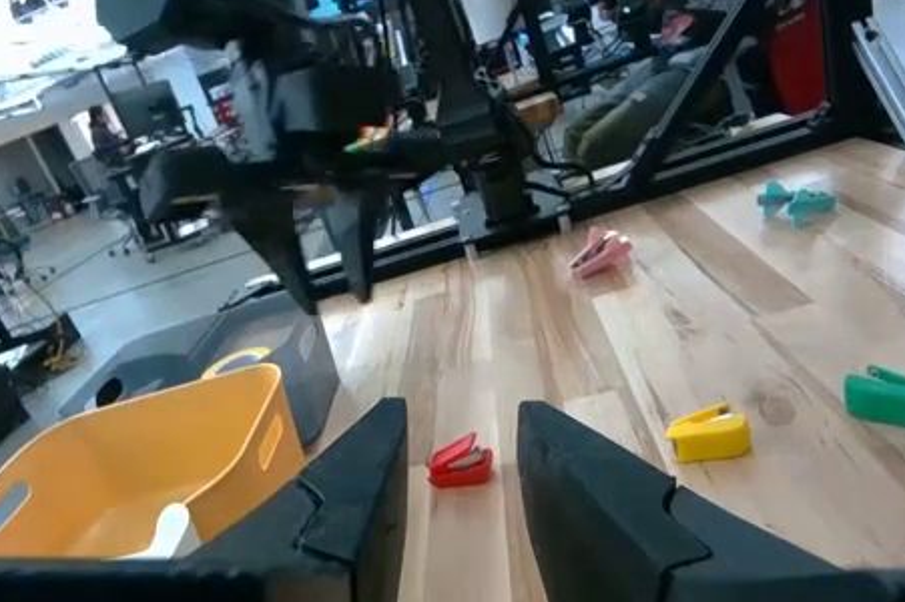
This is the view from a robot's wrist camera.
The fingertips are 179 mm off the work surface.
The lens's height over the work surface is 242 mm.
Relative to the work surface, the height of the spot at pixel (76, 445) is 60 mm.
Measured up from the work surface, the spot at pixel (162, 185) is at 216 mm.
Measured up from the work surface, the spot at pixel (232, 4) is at 287 mm.
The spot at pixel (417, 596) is 0 mm above the work surface.
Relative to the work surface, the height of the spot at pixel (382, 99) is 216 mm.
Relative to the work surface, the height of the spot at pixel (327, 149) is 198 mm.
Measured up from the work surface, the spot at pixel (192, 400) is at 68 mm.
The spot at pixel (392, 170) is 170 mm above the work surface.
